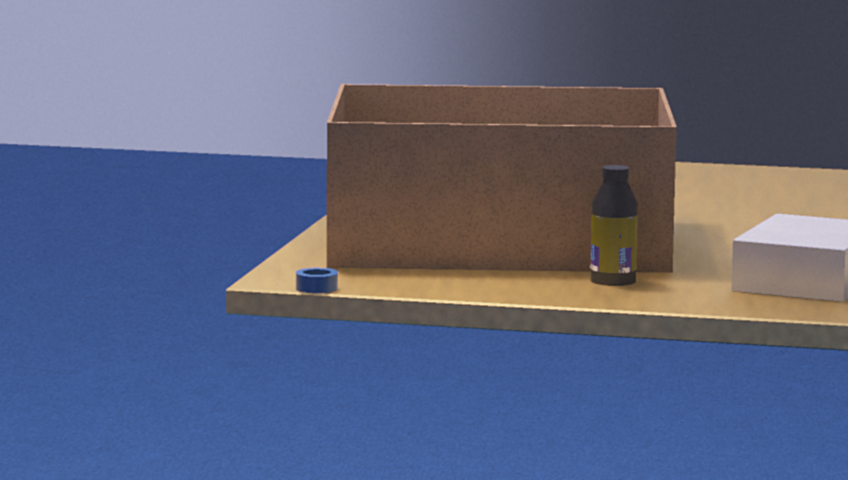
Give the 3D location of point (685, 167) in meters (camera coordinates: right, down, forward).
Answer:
(0.362, -0.100, 4.098)

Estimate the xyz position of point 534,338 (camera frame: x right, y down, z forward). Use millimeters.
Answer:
(228, 204, 6117)

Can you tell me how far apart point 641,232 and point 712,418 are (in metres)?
2.141

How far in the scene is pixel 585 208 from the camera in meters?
3.401

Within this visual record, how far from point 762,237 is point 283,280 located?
0.542 meters

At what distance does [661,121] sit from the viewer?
3.605 meters

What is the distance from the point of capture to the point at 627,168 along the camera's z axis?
3.333 metres

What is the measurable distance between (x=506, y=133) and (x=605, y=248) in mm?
179

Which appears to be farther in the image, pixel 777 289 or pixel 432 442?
pixel 432 442

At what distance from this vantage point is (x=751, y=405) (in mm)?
5596

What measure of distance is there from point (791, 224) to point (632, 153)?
0.200 m

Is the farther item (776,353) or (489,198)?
(776,353)

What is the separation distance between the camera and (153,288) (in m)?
6.553

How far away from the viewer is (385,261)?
11.219 feet

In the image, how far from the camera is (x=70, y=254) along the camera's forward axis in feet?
22.653

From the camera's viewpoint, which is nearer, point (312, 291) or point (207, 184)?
point (312, 291)

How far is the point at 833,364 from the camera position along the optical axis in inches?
233.07
